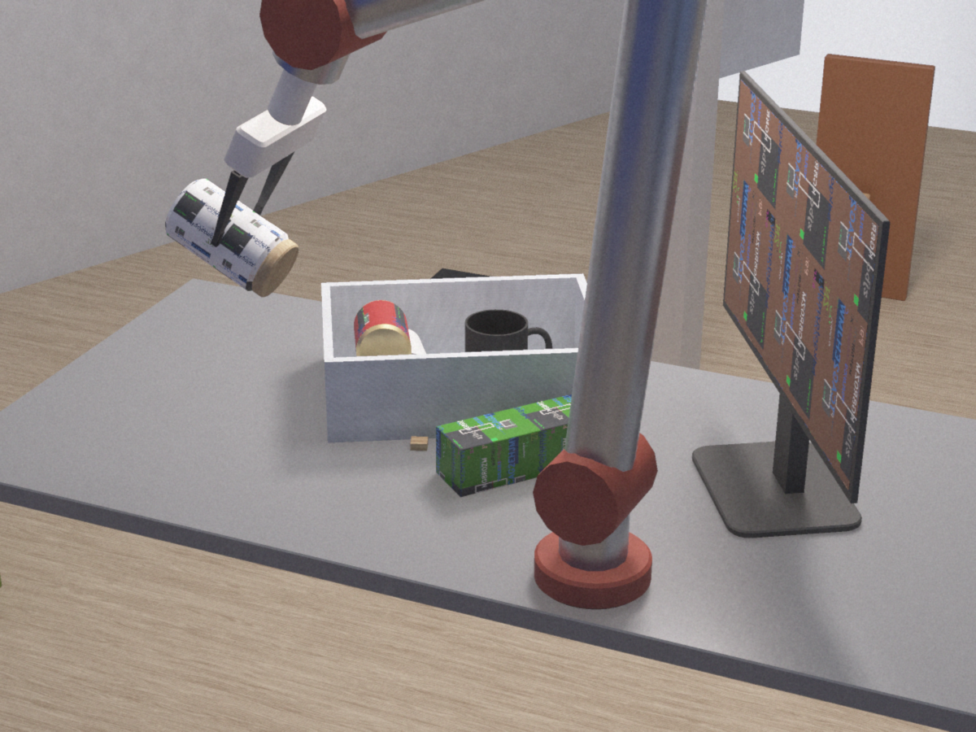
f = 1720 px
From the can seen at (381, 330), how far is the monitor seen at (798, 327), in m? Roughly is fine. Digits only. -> 0.6
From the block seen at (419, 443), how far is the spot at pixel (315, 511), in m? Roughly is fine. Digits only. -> 0.2
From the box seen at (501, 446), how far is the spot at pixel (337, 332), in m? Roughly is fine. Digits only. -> 0.4
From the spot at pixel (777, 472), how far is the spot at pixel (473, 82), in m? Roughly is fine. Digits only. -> 4.1
